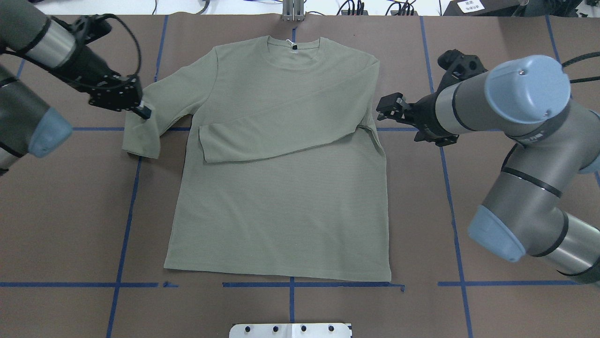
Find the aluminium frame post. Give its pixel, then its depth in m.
(293, 10), 0.991 m
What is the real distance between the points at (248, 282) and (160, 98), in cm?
56.2
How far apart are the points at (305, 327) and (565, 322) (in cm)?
58.6
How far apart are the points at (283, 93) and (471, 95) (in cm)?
59.3
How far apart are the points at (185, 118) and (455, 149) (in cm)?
74.0
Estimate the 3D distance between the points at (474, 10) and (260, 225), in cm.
99.1
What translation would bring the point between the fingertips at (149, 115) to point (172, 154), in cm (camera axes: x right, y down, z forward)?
-1.7, 7.6, 17.1
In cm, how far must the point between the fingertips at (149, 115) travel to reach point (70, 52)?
19.2
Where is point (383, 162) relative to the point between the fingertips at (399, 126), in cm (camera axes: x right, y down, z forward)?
1.4, 7.0, 18.3
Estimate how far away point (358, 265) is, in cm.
76.9
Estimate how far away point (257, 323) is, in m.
0.718
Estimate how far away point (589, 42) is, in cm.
102.3
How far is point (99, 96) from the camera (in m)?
0.611
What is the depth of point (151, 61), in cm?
97.5
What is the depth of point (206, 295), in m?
0.744
